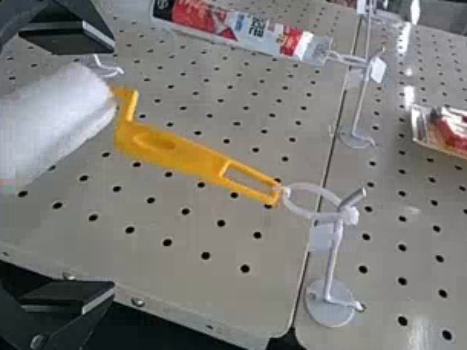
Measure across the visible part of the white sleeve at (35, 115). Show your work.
True size ≈ 4.2 cm
Endpoints: (17, 89), (65, 156)
Size in pixels = √((65 − 17)² + (156 − 89)²) = 82 px
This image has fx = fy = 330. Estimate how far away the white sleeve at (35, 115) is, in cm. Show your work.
Distance = focal length × true size ÷ size in pixels = 330 × 4.2 ÷ 82 = 16.9 cm
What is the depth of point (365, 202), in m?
0.288
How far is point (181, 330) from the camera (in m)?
0.223
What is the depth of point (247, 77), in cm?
39.9
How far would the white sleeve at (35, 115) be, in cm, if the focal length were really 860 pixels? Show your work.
Distance = focal length × true size ÷ size in pixels = 860 × 4.2 ÷ 82 = 44.0 cm
